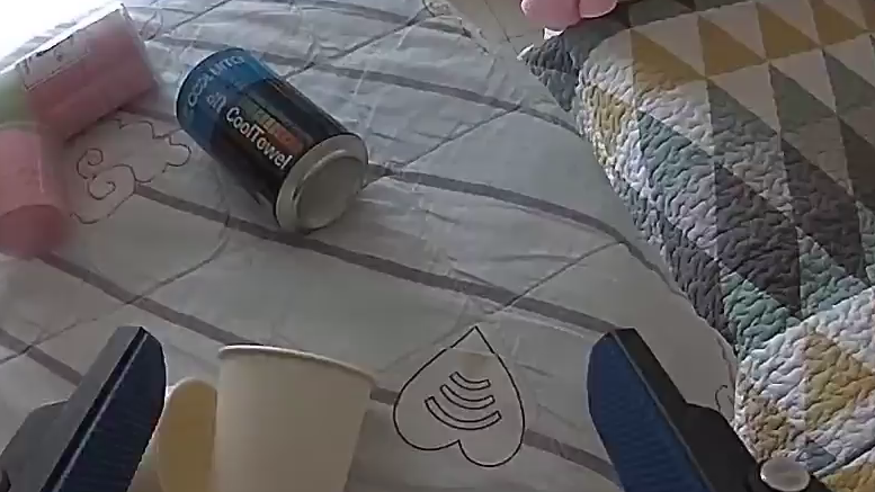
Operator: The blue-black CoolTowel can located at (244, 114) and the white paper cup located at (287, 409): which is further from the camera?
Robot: the blue-black CoolTowel can
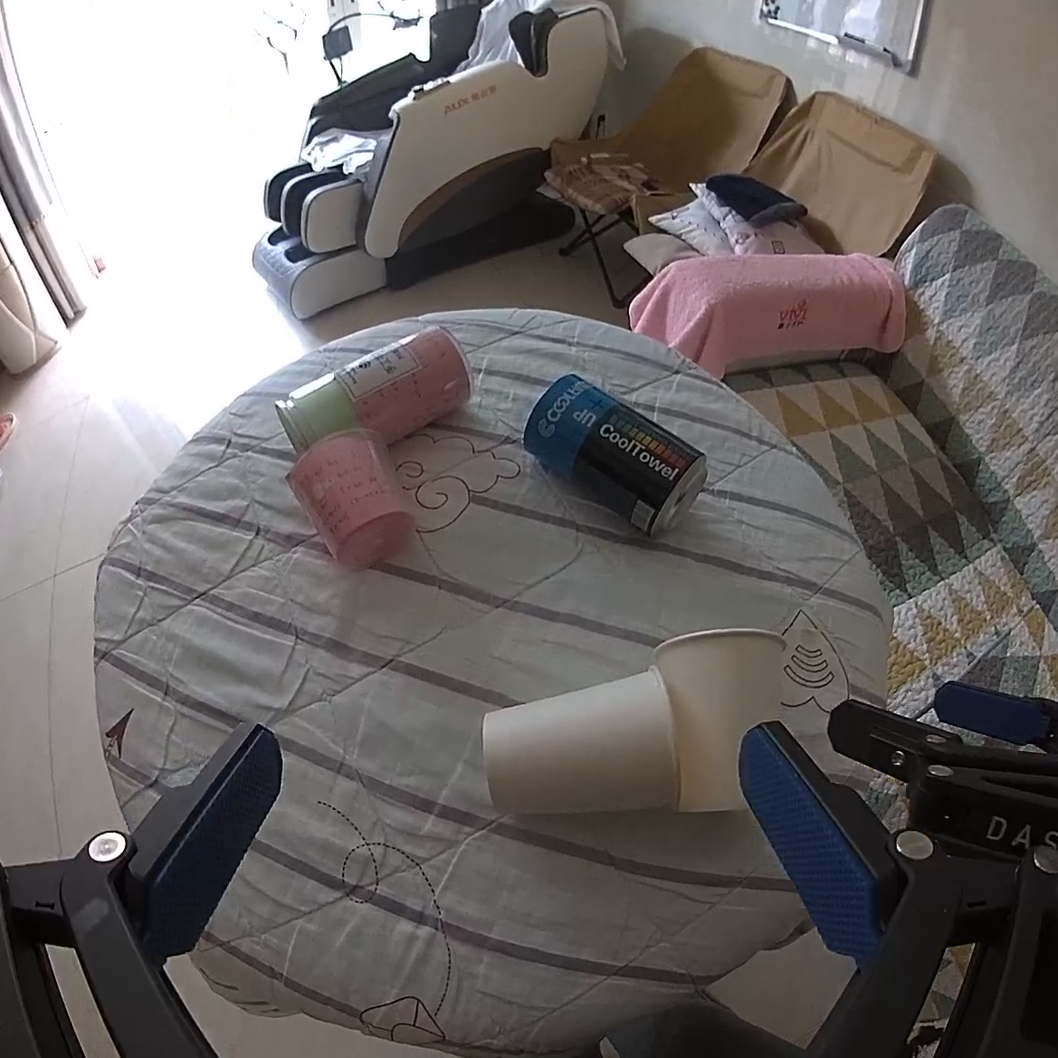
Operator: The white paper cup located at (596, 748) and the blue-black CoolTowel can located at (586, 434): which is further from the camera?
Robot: the blue-black CoolTowel can
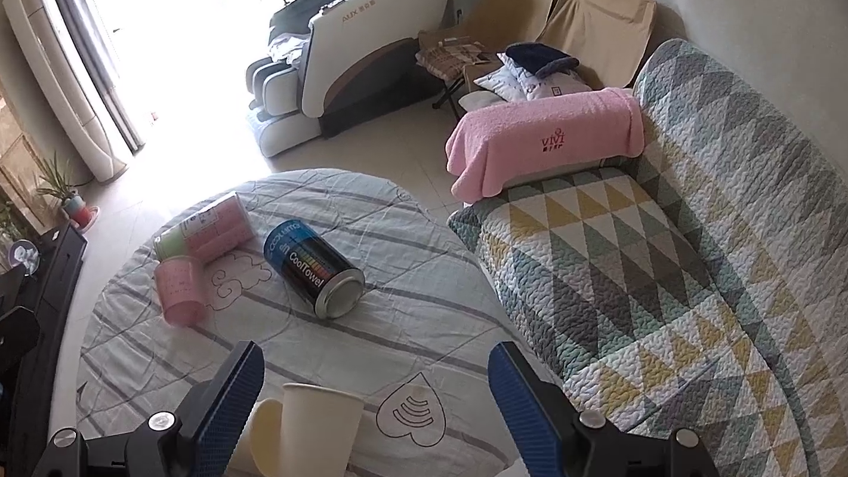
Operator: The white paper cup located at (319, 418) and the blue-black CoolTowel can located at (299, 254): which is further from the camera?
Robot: the blue-black CoolTowel can
